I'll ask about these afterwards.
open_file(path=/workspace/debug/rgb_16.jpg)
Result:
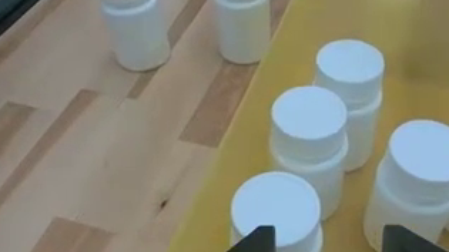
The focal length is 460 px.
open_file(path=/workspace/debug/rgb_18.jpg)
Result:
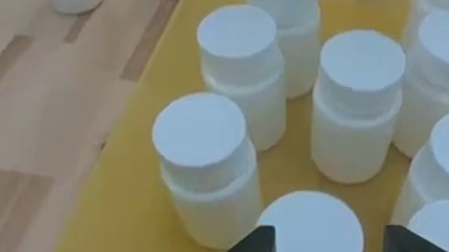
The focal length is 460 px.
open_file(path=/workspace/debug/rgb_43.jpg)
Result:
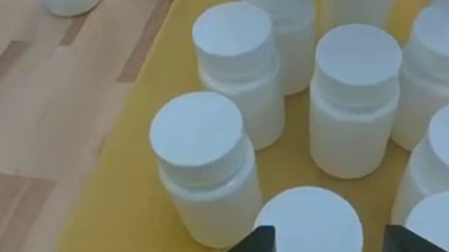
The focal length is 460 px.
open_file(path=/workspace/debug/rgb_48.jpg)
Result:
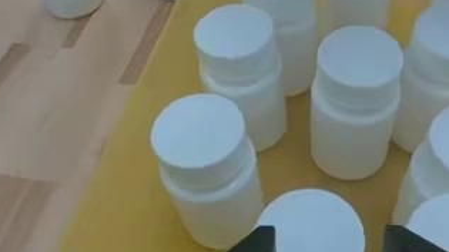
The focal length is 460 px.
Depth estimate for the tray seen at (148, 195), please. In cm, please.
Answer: approximately 20.4 cm
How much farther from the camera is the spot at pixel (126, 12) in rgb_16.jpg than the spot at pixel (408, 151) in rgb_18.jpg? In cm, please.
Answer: 9.4 cm
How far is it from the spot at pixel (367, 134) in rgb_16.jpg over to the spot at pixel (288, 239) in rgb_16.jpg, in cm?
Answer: approximately 11.0 cm
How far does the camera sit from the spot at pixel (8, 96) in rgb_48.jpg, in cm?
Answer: approximately 30.9 cm
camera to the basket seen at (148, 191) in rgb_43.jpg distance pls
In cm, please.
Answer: approximately 20.2 cm
